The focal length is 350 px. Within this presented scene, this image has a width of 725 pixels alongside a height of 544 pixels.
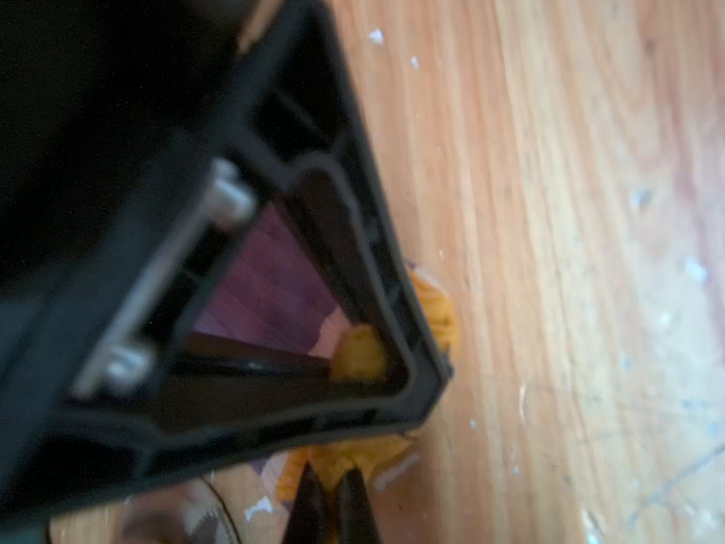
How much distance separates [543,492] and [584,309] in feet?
0.148

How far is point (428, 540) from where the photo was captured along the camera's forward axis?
0.351 feet

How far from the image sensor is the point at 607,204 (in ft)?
0.324

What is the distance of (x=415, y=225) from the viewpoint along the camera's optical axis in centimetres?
12.0

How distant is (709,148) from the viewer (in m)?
0.092

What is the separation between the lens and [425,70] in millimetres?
125

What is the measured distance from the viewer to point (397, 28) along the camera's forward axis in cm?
13.2

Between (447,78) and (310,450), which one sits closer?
(310,450)

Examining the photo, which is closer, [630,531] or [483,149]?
[630,531]

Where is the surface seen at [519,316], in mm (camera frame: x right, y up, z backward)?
(43, -12, -104)

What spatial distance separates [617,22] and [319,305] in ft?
0.378

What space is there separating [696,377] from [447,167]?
0.255 feet

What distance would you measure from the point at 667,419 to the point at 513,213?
58mm

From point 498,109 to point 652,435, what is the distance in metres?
0.089

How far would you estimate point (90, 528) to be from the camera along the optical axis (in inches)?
7.12

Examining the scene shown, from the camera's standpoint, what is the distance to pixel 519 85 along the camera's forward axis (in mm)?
112

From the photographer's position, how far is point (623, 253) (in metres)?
0.096

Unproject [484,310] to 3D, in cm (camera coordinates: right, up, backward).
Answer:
(3.5, -1.1, -10.8)

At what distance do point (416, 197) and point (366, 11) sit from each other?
0.247 feet

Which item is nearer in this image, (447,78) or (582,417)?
(582,417)

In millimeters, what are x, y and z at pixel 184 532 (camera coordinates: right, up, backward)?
(-72, -97, -133)
